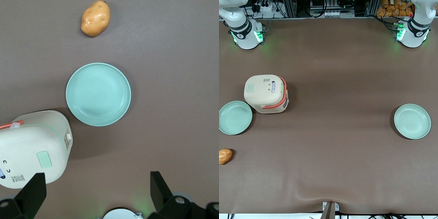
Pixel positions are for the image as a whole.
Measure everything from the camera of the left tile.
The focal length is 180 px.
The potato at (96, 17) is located 417 millimetres from the end effector's fingertips.
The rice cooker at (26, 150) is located 324 millimetres from the end effector's fingertips.
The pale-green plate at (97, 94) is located 421 millimetres from the end effector's fingertips.
